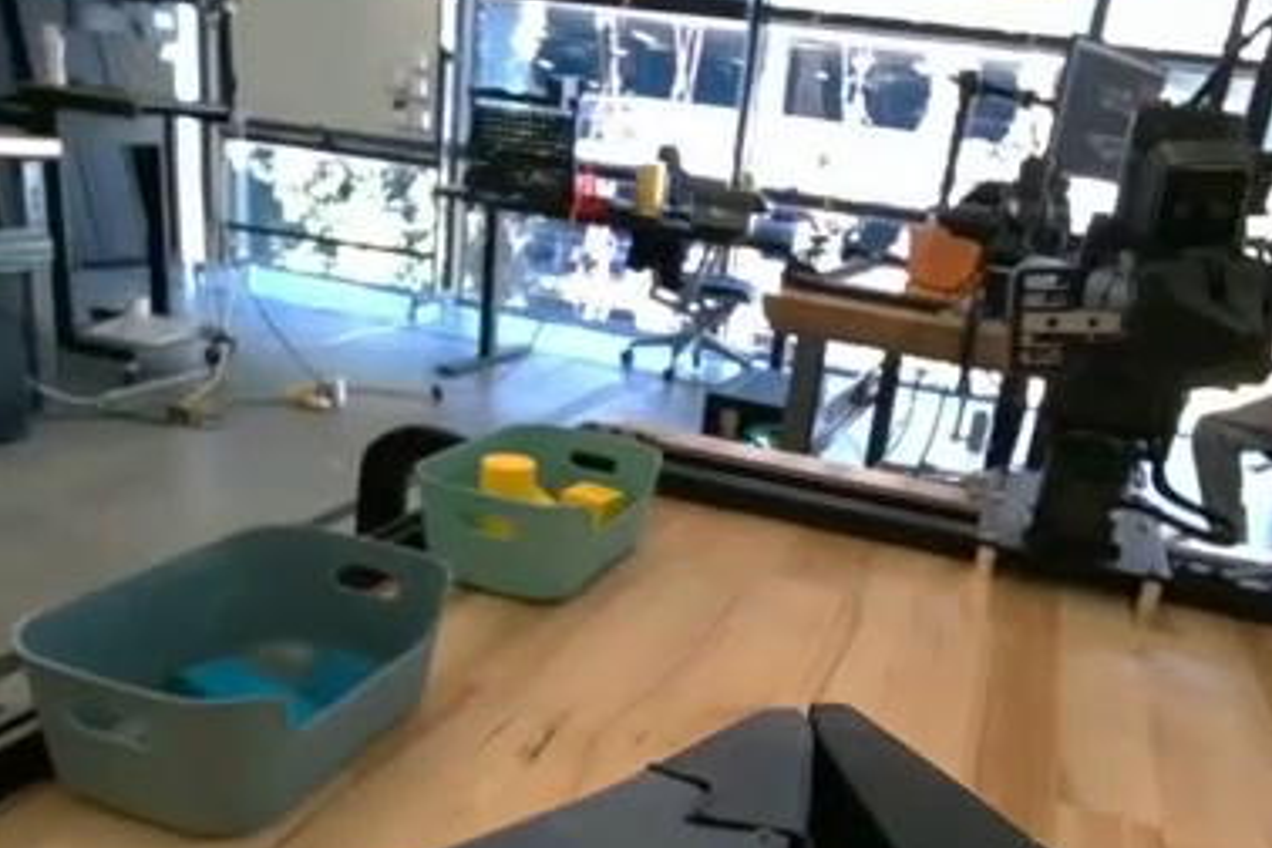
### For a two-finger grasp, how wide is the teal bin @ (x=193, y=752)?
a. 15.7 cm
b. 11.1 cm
a

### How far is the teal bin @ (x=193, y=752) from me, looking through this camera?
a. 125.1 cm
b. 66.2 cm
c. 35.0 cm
c

